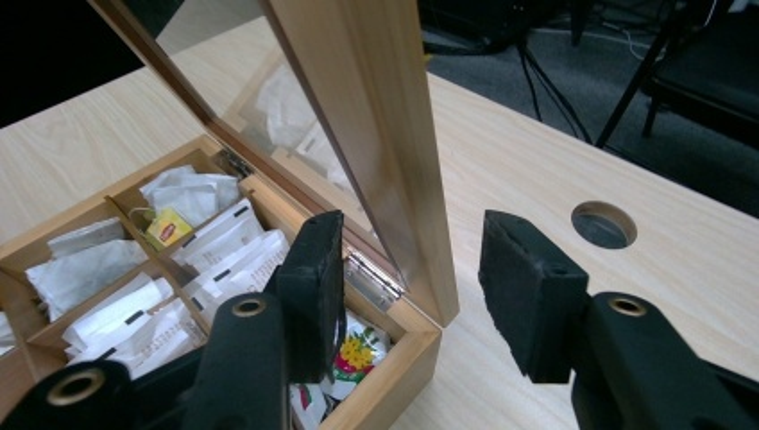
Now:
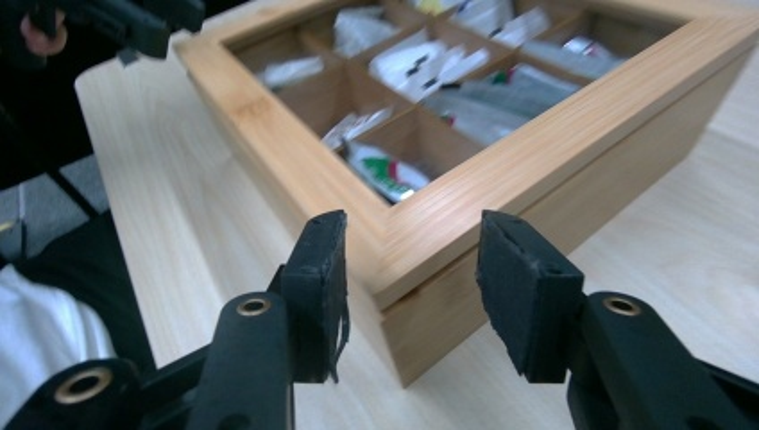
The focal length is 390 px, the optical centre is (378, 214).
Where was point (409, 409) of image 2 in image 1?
out of view
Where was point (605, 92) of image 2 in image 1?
out of view
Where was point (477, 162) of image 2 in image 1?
out of view
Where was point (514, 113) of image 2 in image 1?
out of view
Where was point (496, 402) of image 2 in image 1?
out of view
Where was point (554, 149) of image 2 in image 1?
out of view
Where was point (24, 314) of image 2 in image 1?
out of view
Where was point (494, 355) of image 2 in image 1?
out of view
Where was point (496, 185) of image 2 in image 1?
out of view
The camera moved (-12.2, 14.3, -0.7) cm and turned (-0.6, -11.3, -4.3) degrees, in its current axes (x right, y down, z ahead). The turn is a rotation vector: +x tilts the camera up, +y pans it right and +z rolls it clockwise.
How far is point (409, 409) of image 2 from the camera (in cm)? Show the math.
Match in image 1: out of view, so can't triangulate
Depth by eye ≈ 17.6 cm
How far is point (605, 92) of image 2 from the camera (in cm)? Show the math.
Match in image 1: out of view, so can't triangulate
Depth by eye ≈ 15.7 cm
